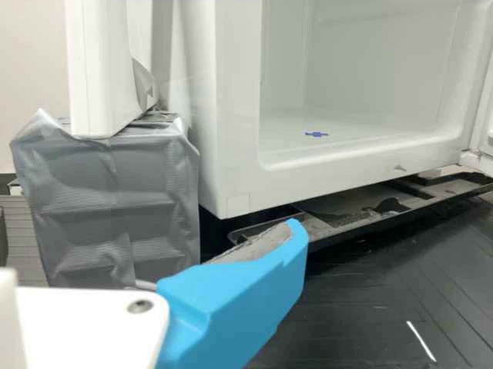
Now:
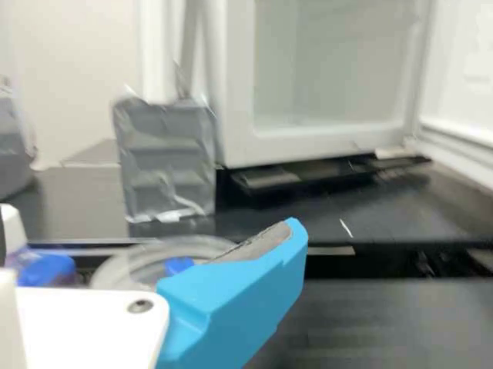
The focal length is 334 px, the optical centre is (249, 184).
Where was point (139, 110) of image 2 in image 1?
[63, 149]
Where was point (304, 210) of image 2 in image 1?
[341, 286]
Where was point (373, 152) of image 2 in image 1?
[420, 175]
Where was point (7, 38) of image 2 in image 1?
out of view
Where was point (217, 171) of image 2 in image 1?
[206, 221]
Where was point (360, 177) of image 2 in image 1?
[412, 218]
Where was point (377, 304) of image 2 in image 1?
out of view
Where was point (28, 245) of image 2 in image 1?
out of view
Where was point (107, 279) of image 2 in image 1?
out of view
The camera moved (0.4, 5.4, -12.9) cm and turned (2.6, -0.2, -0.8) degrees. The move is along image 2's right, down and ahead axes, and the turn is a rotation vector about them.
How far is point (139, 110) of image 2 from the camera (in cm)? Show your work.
Match in image 1: (63, 149)
Lens distortion: small
With the camera's turn undone = (63, 149) rotated by (-2.6, 0.2, 0.8) degrees = (66, 162)
Shift in x = 66 - 139 = -73 px
Pixels from centre = 66 - 249 = -183 px
Depth = (focal length × move right - pixels from centre × move ahead) / shift = (334 × 0.4 - (-183) × (-12.9)) / (-73) = (133.6 - 2360.7) / (-73) = -2227.1 / (-73) = 30.5 cm
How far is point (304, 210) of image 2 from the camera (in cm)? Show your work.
Match in image 1: (341, 286)
Lens distortion: small
With the camera's turn undone = (341, 286) rotated by (-2.6, 0.2, 0.8) degrees = (342, 304)
Shift in y = 304 - 210 = 94 px
Pixels from centre = 304 - 184 = 120 px
Depth = (focal length × move down - pixels from centre × move ahead) / shift = (334 × 5.4 - 120 × (-12.9)) / 94 = (1803.6 - (-1548)) / 94 = 3351.6 / 94 = 35.7 cm
